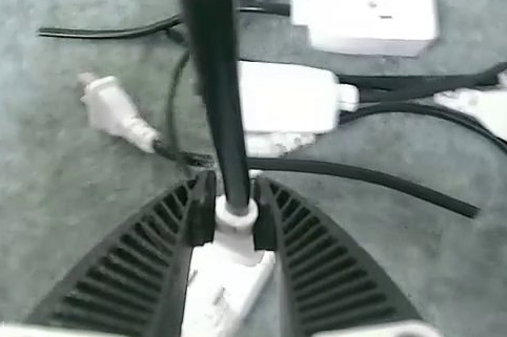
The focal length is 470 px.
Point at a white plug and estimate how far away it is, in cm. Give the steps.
Position in the image: (353, 13)
Opposite edges: (291, 15), (437, 15)
Span in pixels = 437 - 291 = 146 px
True span ≈ 5.9 cm
Distance = focal length · true span / span in pixels = 470 · 5.9 / 146 = 19.0 cm
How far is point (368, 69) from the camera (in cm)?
21.0
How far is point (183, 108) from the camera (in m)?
0.217
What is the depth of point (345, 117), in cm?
20.3
